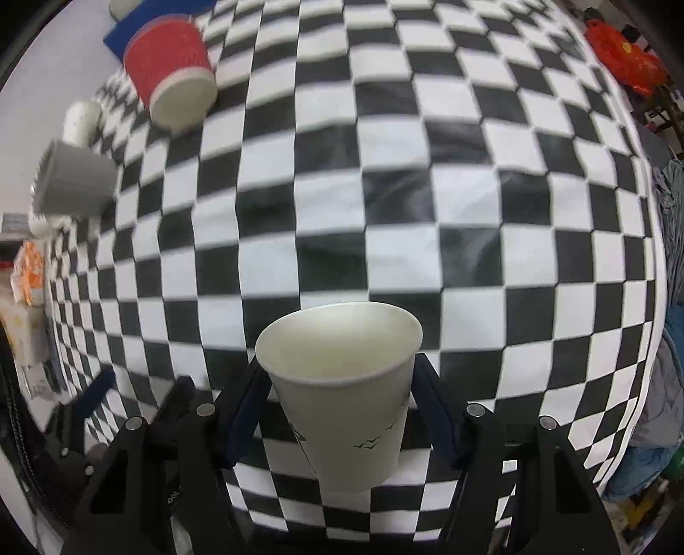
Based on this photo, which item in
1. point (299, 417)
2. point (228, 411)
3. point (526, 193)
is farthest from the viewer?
point (526, 193)

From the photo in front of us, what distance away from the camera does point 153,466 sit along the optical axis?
5.3 cm

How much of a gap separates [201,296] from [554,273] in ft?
0.85

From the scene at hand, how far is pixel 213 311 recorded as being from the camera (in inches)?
7.25

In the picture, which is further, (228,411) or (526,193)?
(526,193)

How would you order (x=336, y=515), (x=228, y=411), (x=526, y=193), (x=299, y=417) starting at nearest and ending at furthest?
(x=228, y=411)
(x=299, y=417)
(x=526, y=193)
(x=336, y=515)

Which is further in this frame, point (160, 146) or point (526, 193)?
point (160, 146)

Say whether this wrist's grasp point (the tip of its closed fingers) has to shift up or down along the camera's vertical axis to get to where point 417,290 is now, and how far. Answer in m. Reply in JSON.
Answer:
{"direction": "up", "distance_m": 0.037}

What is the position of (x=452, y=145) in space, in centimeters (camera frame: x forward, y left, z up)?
(14.3, -7.4, 9.5)

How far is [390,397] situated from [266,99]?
21.8 centimetres

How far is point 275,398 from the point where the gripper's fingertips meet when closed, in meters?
0.08

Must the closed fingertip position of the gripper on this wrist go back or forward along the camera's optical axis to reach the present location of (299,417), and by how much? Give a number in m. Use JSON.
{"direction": "back", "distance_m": 0.032}

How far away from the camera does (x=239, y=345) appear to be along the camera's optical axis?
0.597 ft

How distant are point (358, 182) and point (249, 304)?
0.359 feet

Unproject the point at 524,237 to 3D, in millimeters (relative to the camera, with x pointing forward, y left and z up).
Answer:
(139, -121, 35)

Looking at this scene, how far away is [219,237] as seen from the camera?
0.584 feet

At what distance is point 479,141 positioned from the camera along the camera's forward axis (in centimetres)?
13.9

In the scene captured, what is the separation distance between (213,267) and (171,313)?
0.210 ft

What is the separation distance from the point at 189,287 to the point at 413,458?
0.719ft

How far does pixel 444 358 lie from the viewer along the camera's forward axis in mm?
156

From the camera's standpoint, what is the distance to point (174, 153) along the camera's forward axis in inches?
7.21

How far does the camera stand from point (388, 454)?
0.377ft

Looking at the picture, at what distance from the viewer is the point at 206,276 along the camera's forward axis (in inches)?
7.20

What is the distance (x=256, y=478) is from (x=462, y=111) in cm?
34.9

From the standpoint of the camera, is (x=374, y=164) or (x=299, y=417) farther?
(x=374, y=164)

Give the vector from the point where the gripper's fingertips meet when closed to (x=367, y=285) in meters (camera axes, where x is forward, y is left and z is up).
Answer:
(0.032, -0.016, 0.040)

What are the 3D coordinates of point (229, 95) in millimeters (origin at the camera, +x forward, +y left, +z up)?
(169, 96, 170)
